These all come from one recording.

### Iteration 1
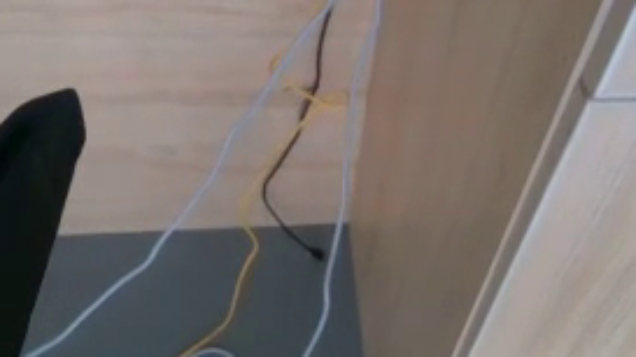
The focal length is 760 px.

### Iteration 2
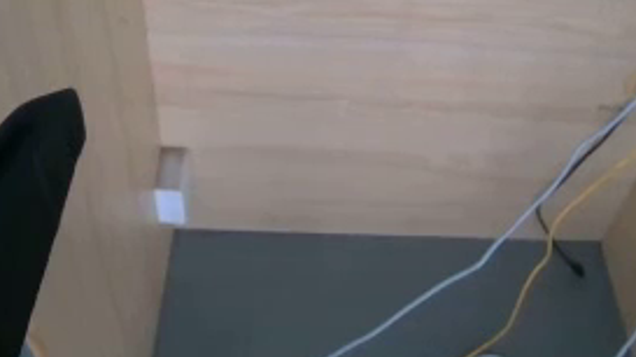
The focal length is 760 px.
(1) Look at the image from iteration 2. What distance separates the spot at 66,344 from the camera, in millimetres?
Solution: Along the camera's viewing axis, the spot at 66,344 is 738 mm out.
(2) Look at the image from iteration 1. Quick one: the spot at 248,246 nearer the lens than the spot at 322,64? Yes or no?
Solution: no
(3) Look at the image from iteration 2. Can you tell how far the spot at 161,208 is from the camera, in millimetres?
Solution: The depth of the spot at 161,208 is 1161 mm.
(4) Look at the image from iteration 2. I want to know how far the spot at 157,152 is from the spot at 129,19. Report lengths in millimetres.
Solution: The spot at 129,19 lies at a distance from the spot at 157,152 of about 275 mm.
